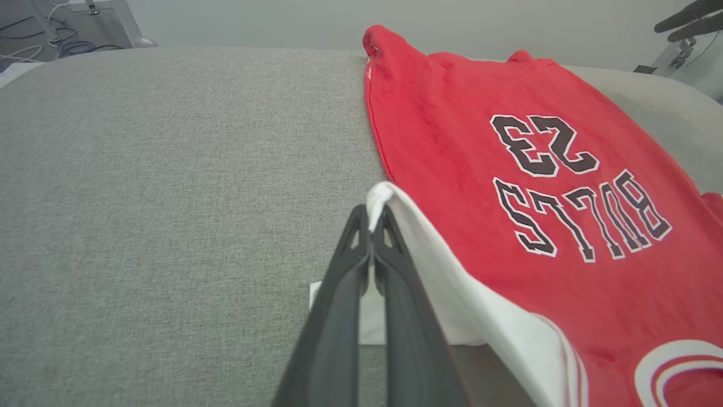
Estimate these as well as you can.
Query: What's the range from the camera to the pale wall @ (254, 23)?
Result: 52.7 centimetres
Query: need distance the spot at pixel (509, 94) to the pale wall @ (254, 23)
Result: 48.5 centimetres
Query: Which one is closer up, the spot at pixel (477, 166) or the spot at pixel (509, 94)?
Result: The spot at pixel (477, 166)
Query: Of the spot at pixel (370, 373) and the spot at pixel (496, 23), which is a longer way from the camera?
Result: The spot at pixel (496, 23)
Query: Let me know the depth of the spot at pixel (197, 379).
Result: 13.4 centimetres
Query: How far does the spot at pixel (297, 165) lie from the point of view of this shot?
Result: 21.5 centimetres
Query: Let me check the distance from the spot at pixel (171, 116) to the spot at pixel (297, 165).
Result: 12.6 centimetres
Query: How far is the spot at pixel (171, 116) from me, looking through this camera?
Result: 23.6 centimetres
